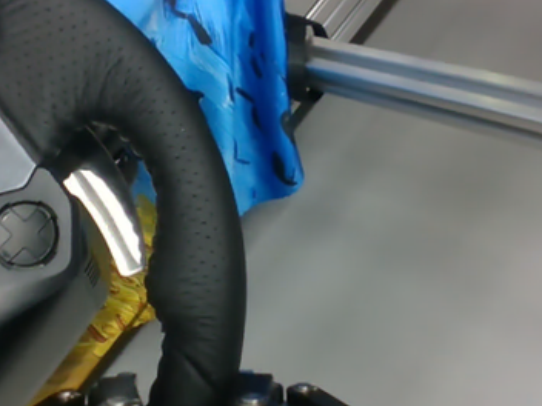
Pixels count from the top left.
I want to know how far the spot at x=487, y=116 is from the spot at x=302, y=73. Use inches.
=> 6.1
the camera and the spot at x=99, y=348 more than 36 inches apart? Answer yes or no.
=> no
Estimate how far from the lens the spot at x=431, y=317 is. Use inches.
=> 26.4
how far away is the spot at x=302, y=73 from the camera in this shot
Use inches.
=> 21.5
